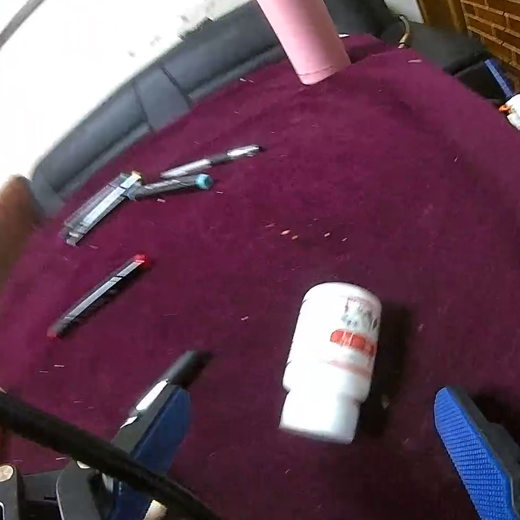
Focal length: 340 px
- With y measured upward from the image's bottom edge, is the y of the small white bottle near (x=328, y=371) less than the y of the pink flask?
= yes
- Which of the pink flask or the small white bottle near (x=328, y=371) could a straight wire from the camera reach using the shorter length?
= the small white bottle
- Judging sizes from this photo as if everything were the same distance away, would you underestimate or overestimate the size of the small white bottle near (x=328, y=371) relative to the pink flask?
= overestimate
- Ranking the objects by how close they appear to the image's bottom edge, closest first, does the small white bottle near (x=328, y=371) rank above the pink flask?
= yes
